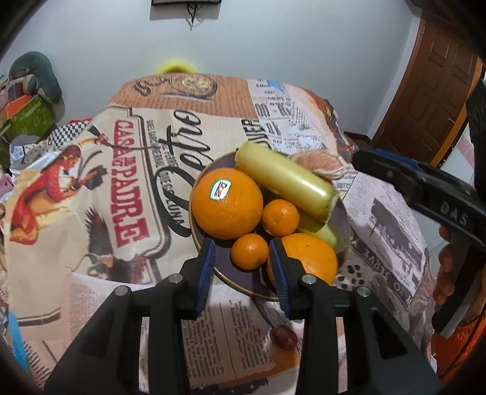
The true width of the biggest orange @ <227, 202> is 62 mm.
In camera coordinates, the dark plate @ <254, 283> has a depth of 154 mm.
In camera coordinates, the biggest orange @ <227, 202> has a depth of 145 mm.
